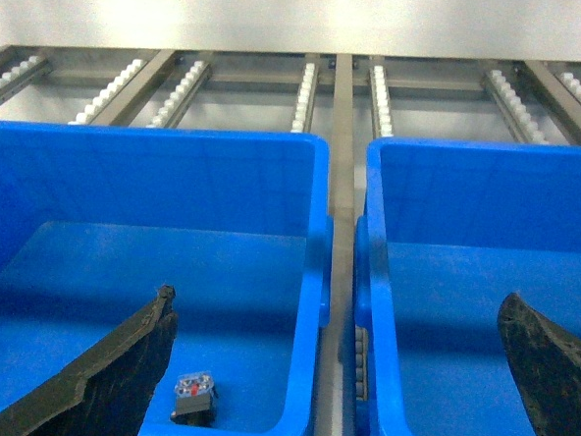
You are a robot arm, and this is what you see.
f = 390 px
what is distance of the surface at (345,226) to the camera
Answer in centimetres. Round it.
The camera is 53 centimetres from the surface at (345,226).
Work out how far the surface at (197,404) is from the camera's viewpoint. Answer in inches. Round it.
Estimated at 14 inches.
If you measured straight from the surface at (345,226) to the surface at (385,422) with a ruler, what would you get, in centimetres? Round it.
approx 33 centimetres
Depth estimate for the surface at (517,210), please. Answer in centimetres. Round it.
Depth: 46 centimetres.
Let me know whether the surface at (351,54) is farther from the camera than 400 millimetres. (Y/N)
Y.
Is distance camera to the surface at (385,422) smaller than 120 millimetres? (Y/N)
N.
